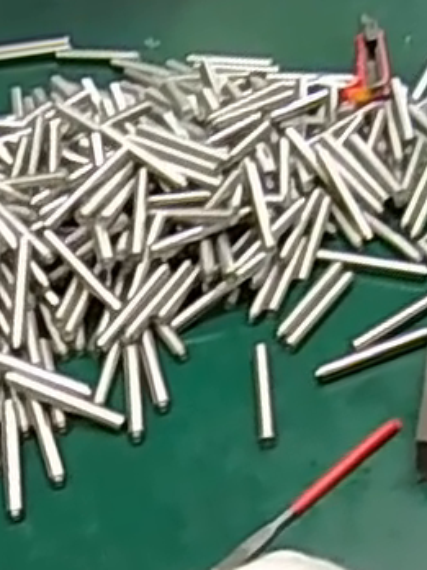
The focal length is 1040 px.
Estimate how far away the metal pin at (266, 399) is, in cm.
47.4
